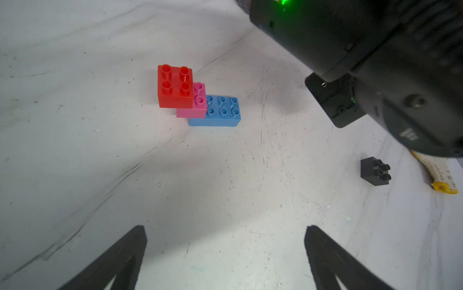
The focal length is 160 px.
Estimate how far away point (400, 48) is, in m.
0.064
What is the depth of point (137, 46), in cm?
21.8
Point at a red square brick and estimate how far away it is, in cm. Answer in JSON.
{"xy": [175, 86], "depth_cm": 15.0}
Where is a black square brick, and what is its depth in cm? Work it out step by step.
Position in the image: (374, 170)
Opposite edges: (375, 158), (375, 185)
Apparent span = 185 − 158 = 27 px
Physical span ≈ 4.1 cm
Depth = focal length × physical span / apparent span = 160 × 4.1 / 27 = 24.3 cm
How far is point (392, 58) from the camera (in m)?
0.067
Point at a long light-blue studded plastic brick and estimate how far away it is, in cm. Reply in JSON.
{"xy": [220, 110], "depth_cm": 19.7}
